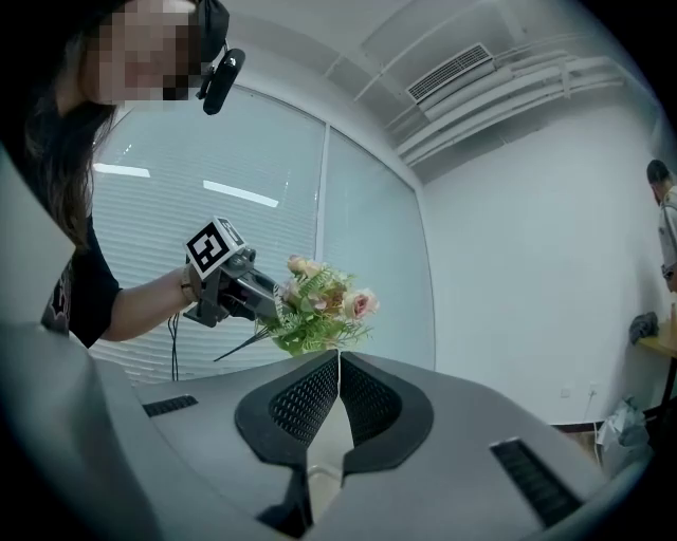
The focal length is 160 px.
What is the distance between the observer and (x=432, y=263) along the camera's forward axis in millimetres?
1345

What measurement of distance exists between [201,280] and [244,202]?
0.459 meters

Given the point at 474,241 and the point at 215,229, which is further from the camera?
the point at 474,241

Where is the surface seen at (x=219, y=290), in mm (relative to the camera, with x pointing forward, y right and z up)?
(188, -165, -28)

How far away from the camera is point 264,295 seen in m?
0.215

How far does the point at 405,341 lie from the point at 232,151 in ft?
4.399

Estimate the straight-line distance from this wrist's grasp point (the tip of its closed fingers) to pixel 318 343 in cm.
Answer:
14.0

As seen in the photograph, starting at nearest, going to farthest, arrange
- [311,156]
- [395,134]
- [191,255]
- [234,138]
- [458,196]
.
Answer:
1. [191,255]
2. [234,138]
3. [311,156]
4. [458,196]
5. [395,134]

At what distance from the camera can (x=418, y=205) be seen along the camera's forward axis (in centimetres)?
146.2

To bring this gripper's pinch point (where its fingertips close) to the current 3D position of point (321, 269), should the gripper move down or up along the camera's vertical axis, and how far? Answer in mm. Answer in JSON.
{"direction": "up", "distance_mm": 52}

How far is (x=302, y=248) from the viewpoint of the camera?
2.028ft

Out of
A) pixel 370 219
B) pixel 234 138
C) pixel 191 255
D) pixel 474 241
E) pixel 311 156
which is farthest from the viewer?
pixel 474 241

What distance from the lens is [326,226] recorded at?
27.70 inches

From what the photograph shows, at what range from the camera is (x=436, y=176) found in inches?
63.16

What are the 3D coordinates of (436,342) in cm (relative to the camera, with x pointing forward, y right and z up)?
(118.5, 82.7, -63.4)

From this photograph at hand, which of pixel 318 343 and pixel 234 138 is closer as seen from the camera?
pixel 318 343

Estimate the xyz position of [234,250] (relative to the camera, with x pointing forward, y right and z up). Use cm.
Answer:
(18.4, -13.7, 2.4)

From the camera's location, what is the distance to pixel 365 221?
888 mm

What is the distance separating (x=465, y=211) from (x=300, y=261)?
5.726 ft

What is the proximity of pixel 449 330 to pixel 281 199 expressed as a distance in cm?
156.4

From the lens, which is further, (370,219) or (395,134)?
(395,134)

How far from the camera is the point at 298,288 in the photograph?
235 mm

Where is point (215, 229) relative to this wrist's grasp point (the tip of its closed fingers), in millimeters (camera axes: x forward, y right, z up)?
(72, -160, 106)

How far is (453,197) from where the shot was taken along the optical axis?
1413mm

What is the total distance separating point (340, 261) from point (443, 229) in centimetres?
133.7

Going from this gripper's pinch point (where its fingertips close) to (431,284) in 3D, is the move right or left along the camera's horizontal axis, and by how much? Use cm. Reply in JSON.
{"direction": "right", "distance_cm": 79.6}

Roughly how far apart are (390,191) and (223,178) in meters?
1.127
